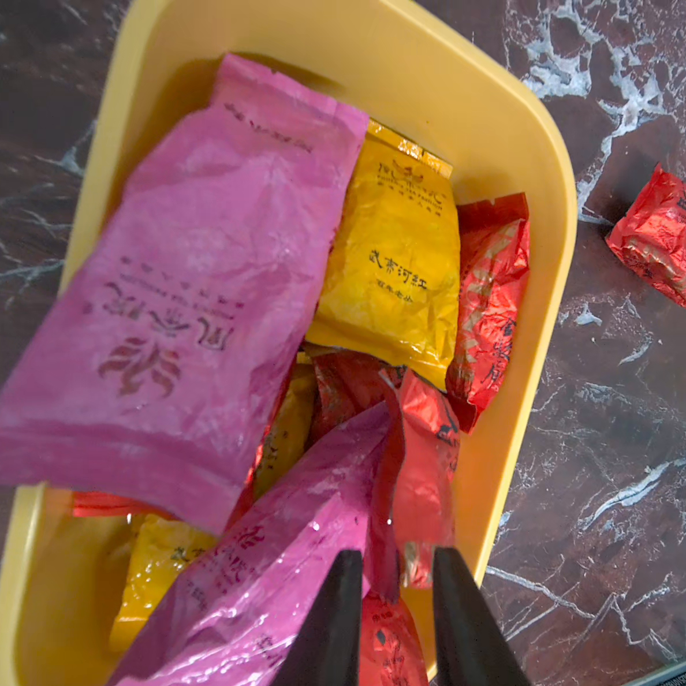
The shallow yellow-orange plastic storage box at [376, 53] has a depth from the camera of 13.7 centimetres.
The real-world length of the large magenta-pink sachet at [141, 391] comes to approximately 13.3 centimetres.
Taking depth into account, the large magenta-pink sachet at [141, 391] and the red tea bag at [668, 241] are 29.2 centimetres apart.
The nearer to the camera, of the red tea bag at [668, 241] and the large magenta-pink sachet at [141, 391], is the large magenta-pink sachet.
